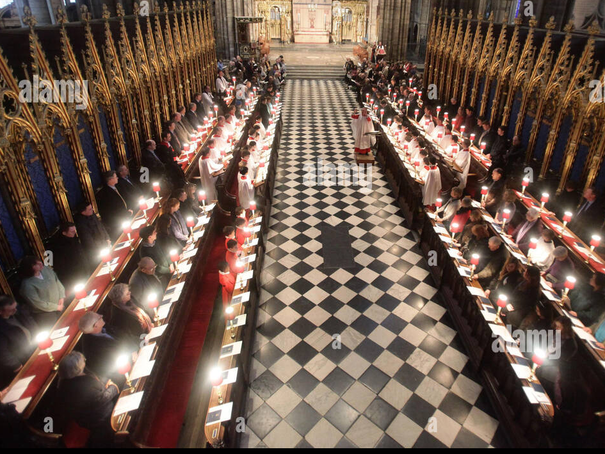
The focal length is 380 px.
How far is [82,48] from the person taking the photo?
8.14 metres

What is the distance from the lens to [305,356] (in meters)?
6.64

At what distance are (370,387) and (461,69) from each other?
44.9 feet

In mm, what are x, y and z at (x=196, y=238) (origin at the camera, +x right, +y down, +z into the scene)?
(-2051, 207, 7698)

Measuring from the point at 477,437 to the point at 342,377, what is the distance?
2111 millimetres

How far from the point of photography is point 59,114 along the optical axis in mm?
7143

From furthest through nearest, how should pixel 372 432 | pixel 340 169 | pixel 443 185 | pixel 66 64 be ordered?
pixel 340 169
pixel 443 185
pixel 66 64
pixel 372 432

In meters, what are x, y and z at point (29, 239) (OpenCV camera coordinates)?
(-4.21, 0.18, 6.35)

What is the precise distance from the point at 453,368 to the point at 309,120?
14340 millimetres

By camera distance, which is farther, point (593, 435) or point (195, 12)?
point (195, 12)

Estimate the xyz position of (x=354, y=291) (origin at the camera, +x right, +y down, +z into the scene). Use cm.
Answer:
(112, 133, 797)

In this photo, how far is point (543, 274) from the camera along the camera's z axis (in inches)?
253

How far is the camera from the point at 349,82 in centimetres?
2500

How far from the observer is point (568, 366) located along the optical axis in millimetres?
4546

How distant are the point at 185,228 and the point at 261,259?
1.81 m

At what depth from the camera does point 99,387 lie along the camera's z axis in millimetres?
4369

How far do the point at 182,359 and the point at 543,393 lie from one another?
5.01 metres

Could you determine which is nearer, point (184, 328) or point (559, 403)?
point (559, 403)

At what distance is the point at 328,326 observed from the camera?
283 inches

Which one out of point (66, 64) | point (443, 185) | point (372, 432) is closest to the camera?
point (372, 432)

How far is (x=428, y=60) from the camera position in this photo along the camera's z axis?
18.6 m

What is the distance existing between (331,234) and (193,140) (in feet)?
19.4

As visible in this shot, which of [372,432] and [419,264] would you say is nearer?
[372,432]
